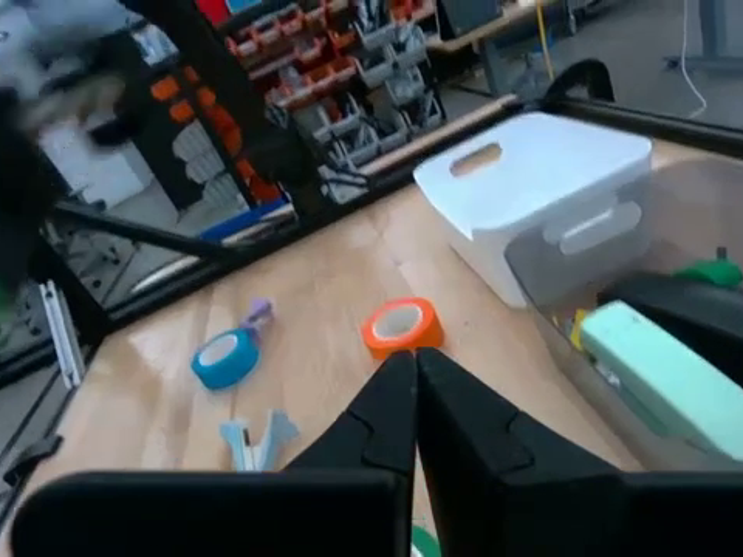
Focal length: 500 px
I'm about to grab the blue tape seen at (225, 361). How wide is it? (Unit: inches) 2.4 inches
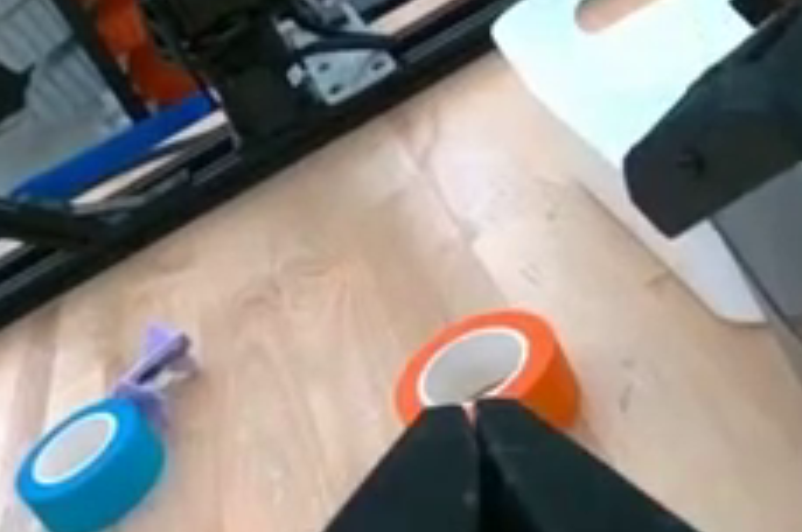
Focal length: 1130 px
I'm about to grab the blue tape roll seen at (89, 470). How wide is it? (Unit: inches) 2.4 inches
